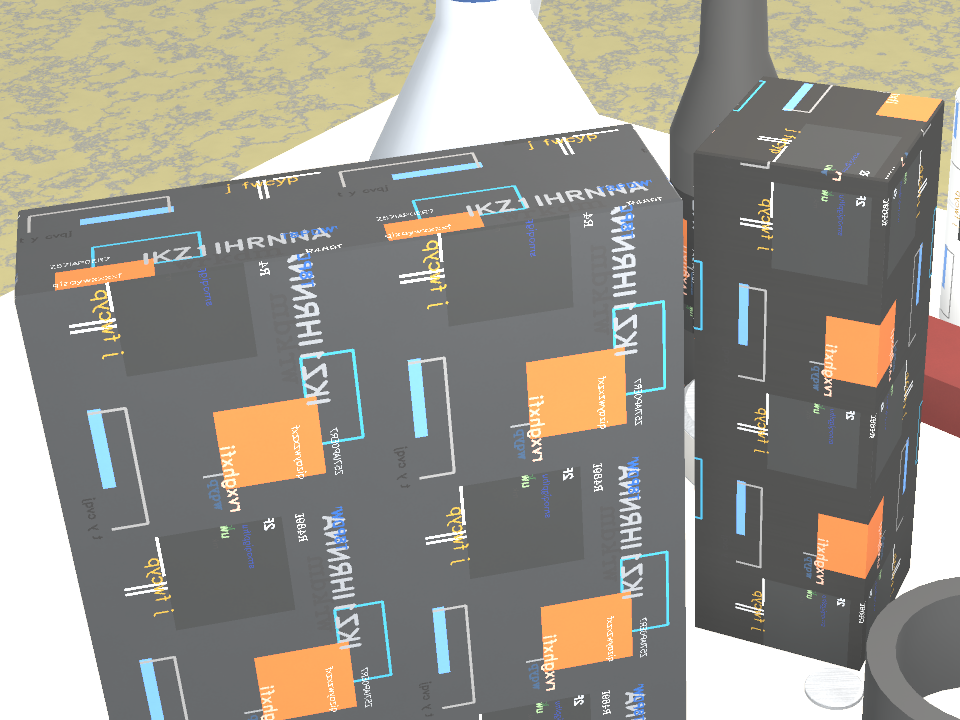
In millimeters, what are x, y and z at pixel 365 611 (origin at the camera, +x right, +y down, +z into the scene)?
(-36, 79, 576)

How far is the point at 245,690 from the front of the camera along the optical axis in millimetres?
583

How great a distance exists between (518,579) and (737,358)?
15.8 centimetres

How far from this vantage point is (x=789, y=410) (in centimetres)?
69.5

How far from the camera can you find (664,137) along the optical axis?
1.190m

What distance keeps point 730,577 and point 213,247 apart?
318mm

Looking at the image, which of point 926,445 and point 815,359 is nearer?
point 815,359

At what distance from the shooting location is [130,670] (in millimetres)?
570

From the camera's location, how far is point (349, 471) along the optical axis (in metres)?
0.548

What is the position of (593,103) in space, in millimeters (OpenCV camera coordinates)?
(176, -398, 2844)

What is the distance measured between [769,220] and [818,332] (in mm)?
47

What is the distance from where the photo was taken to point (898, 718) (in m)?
0.658

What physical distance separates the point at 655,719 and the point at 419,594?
104 millimetres

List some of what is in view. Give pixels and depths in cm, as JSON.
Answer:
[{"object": "box", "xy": [810, 360], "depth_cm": 67.9}]

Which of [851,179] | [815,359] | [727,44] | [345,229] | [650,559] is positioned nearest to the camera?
[345,229]

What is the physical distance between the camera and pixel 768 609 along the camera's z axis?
74.9cm

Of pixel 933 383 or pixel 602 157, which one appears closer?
pixel 602 157

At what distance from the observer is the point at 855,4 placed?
3127mm
